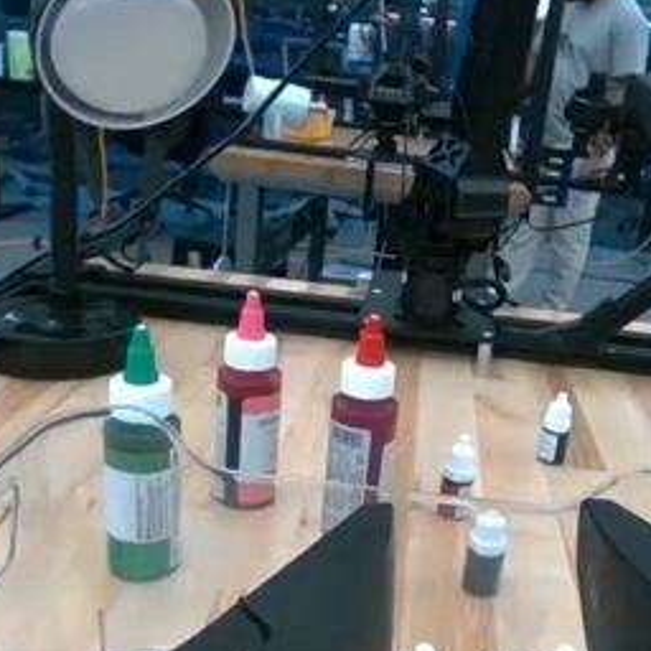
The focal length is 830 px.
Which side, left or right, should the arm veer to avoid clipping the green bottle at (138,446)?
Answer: Right
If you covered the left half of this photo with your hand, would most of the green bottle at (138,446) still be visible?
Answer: No
